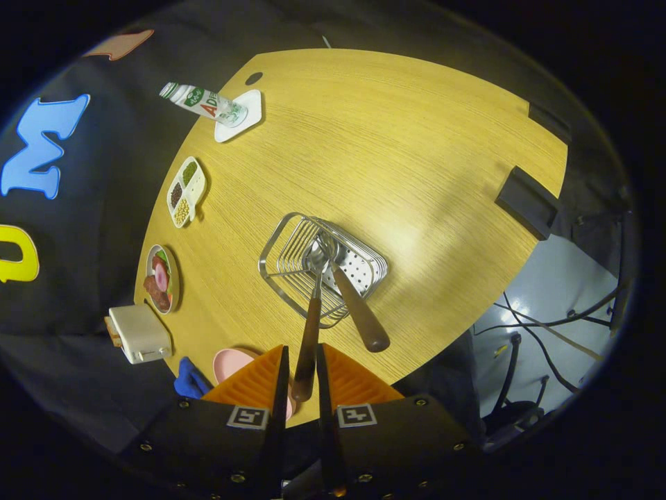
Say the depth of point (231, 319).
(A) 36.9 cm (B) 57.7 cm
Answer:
A
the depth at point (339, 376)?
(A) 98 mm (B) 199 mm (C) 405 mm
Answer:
A
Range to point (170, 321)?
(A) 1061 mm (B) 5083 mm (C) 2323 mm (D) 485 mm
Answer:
D
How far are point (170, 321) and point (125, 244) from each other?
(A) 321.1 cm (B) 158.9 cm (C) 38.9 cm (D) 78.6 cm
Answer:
C
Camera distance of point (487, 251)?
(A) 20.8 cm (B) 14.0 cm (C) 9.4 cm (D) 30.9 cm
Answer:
A
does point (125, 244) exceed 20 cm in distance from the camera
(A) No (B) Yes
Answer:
B
